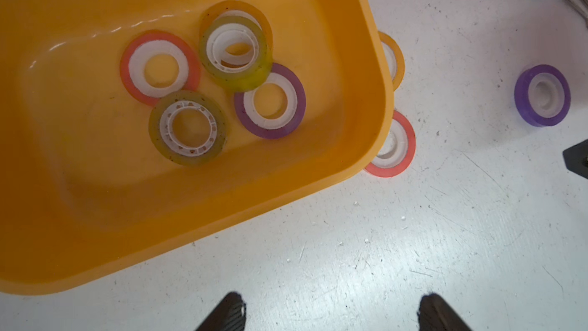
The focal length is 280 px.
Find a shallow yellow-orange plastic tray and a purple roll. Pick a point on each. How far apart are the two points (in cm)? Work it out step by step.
Shallow yellow-orange plastic tray: pixel (58, 198), depth ≈ 19.6 cm
Purple roll: pixel (540, 88), depth ≈ 26.3 cm
Difference in the image plane ≈ 39.5 cm
Depth difference = 26.3 - 19.6 = 6.7 cm
Distance = √(difference in the image plane² + depth difference²) = √(39.5² + 6.7²) = 40.1 cm
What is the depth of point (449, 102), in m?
0.25
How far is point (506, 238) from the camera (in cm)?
25.5
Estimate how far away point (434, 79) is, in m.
0.25
